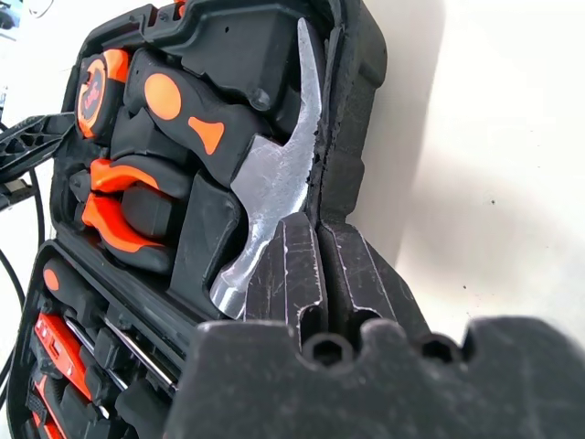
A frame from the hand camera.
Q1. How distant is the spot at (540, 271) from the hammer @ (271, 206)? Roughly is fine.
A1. 84 mm

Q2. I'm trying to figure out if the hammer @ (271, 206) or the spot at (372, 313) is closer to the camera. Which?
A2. the spot at (372, 313)

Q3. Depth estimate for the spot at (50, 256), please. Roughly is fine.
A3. 257 mm

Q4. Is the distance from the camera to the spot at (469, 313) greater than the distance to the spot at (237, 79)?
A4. nope

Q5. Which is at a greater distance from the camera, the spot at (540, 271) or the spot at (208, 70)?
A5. the spot at (208, 70)

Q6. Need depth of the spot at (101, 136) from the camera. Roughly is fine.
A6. 223 mm

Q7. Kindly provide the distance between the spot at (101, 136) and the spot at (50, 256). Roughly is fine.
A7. 101 mm

